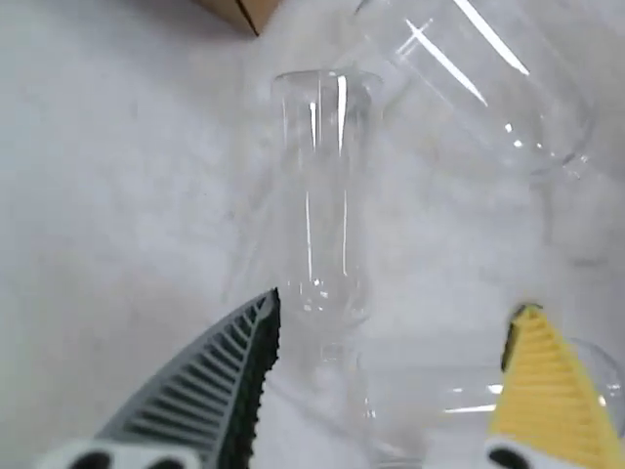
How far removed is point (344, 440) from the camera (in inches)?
7.64

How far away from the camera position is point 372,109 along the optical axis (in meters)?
0.20

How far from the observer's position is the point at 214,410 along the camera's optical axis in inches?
3.36

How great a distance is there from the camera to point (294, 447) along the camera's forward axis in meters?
0.20

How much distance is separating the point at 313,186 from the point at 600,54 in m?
0.14

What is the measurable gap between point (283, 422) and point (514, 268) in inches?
4.82

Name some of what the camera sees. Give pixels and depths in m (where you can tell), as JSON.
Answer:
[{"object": "clear bottle", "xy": [326, 214]}, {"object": "wider bottle", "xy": [479, 77], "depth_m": 0.200}, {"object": "cardboard box", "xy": [243, 9]}]

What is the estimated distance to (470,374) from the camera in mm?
191

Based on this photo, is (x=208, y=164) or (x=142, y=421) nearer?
(x=142, y=421)

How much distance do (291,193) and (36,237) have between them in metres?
0.13

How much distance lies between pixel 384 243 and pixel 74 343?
15.6 centimetres

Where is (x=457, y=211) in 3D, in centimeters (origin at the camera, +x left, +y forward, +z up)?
(-6.4, 19.7, 1.1)

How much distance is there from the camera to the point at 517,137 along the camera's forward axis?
19.7 cm

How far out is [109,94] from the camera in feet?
0.73

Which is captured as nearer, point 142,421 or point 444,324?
point 142,421

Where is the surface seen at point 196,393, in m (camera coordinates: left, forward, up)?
(0.024, 0.090, -0.032)

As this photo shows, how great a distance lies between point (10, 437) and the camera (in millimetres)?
214
